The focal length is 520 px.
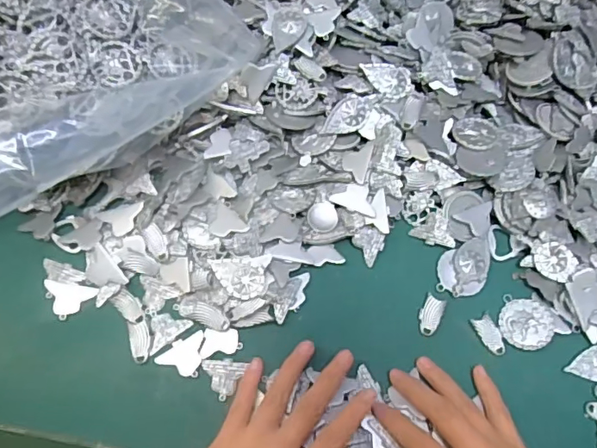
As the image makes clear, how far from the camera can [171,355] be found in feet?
1.196

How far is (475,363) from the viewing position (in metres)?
0.364

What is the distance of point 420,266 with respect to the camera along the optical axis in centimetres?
39.4

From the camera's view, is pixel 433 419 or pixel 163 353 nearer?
pixel 433 419

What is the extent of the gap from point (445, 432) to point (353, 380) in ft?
0.226

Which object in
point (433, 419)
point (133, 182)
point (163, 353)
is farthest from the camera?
point (133, 182)

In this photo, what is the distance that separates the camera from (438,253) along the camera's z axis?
396mm

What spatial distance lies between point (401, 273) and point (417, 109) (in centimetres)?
12.8

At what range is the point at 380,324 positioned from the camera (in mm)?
374

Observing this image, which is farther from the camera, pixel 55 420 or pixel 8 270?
pixel 8 270

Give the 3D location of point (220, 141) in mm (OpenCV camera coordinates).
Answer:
(-60, -64, 406)

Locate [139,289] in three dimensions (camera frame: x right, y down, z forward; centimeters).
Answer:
(-11.7, 4.8, 38.3)

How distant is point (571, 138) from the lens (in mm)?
412

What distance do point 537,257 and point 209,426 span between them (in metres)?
0.267

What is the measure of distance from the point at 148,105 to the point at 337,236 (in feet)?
0.554

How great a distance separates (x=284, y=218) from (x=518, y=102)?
0.226 m

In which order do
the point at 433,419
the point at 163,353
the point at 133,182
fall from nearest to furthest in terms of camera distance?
1. the point at 433,419
2. the point at 163,353
3. the point at 133,182

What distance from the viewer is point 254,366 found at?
356mm

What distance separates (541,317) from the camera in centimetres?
37.1

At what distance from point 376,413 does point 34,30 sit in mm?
332

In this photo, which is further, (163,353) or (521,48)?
(521,48)

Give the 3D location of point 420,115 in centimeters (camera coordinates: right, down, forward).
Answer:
(9.7, -8.5, 40.5)

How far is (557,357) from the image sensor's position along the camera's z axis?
363 millimetres
